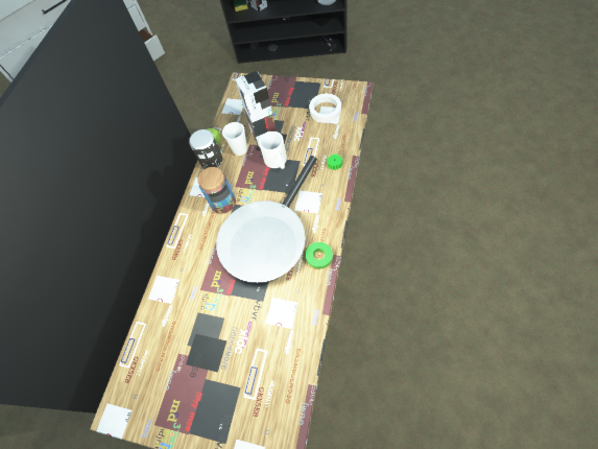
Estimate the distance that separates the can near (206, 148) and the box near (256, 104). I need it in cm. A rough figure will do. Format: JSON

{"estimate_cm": 19}

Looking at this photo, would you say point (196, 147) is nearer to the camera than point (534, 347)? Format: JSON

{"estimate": true}

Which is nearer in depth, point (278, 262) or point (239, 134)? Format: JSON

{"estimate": "point (278, 262)"}

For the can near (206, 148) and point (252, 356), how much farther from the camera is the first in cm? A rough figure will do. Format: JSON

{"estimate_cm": 19}

